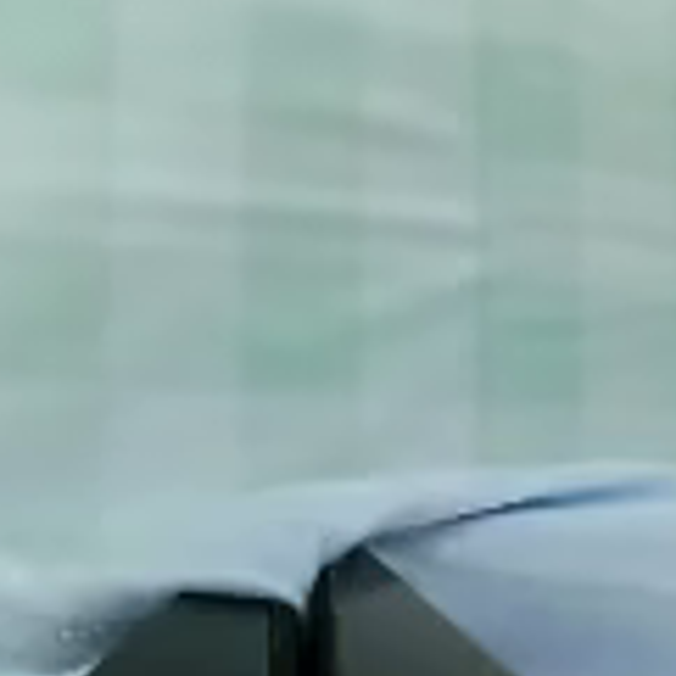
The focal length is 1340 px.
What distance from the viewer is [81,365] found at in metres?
0.357

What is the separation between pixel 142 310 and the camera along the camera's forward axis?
365 millimetres

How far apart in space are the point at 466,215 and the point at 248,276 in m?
0.072

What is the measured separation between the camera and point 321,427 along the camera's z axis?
38.1 cm

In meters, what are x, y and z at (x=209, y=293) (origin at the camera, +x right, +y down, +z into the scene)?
(-0.036, -0.012, 0.373)

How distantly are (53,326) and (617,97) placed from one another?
0.194m

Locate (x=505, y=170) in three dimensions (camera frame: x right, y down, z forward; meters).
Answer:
(0.051, -0.051, 0.411)

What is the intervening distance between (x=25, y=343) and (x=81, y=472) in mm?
37

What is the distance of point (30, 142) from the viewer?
0.356 metres

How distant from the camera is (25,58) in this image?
358 millimetres

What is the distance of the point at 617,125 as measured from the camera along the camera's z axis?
0.428m

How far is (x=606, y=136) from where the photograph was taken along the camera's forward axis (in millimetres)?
426

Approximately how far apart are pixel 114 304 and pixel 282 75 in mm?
83

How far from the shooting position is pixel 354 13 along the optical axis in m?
0.396

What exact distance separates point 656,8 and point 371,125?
0.366 ft

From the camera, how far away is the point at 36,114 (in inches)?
14.08

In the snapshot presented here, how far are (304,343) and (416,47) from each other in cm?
9.7

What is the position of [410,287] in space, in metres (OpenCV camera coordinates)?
(0.021, -0.015, 0.396)
